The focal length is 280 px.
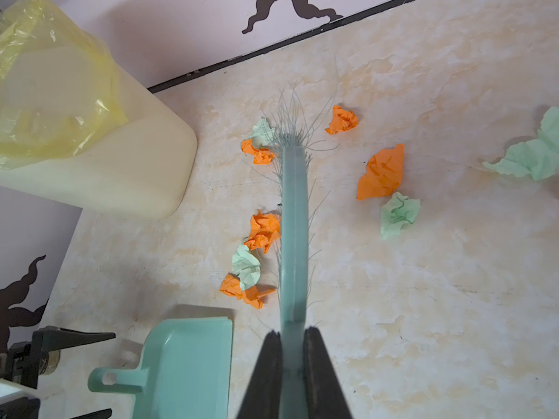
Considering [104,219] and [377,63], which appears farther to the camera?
[104,219]

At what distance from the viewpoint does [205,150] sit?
1.707 feet

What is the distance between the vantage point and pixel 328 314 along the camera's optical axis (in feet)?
1.061

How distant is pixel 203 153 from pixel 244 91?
0.133m

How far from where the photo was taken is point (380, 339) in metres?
0.290

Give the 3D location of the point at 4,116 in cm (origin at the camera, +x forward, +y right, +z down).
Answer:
(29.6, -28.2, -9.1)

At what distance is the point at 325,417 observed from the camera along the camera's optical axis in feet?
0.210

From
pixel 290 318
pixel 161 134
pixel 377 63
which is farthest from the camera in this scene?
pixel 161 134

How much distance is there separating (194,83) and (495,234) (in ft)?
1.946

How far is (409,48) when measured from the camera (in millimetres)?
367

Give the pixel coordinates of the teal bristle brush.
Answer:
(293,206)

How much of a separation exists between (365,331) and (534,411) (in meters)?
0.135

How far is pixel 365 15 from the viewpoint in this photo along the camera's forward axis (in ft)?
1.464

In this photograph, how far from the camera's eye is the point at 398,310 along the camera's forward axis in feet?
0.947

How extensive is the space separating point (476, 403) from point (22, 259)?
0.830 metres

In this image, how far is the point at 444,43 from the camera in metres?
0.343

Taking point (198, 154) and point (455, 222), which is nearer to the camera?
point (455, 222)

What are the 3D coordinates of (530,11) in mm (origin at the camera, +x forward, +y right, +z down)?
(299, 295, -217)
